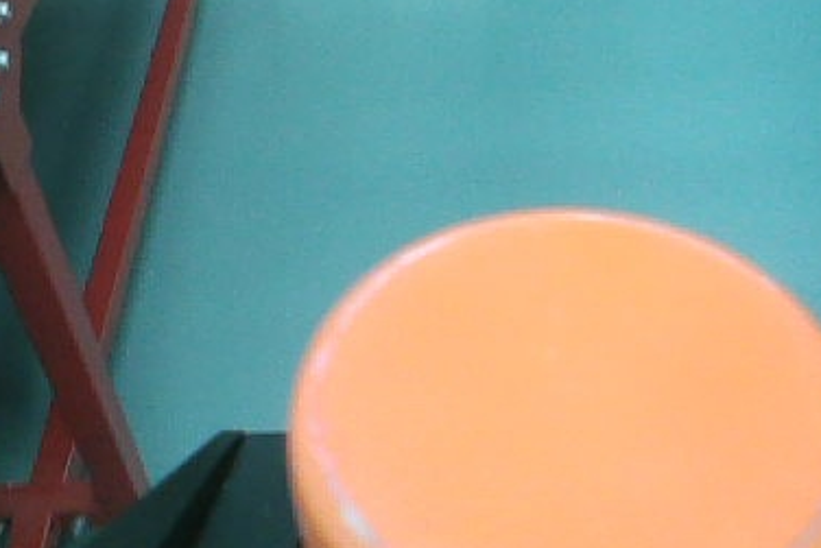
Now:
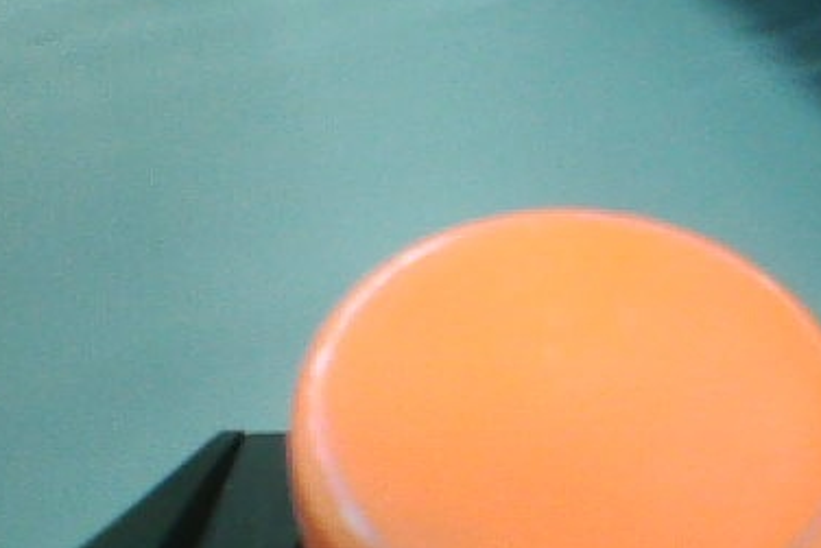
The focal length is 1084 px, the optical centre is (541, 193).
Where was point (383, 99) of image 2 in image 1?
[690, 18]
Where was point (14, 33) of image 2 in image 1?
out of view
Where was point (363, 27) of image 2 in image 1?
out of view
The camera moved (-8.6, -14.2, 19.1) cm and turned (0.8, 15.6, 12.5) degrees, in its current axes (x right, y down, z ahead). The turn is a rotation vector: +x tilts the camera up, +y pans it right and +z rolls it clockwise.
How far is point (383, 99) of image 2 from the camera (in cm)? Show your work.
Match in image 1: (690, 18)
Lens distortion: small
Corrected for the turn = (690, 18) rotated by (-0.8, -15.6, -12.5) degrees = (355, 37)
Disparity in y = 37 - 99 = -62 px
Pixels from centre = 37 - 193 = -156 px
Depth = (focal length * move down - pixels from centre * move ahead) / disparity = (1084 * (-14.2) - (-156) * 19.1) / (-62) = (-15392.8 - (-2979.6)) / (-62) = -12413.2 / (-62) = 200.2 cm
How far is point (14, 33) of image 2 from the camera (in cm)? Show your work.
Match in image 1: out of view, so can't triangulate
Depth: about 210.4 cm
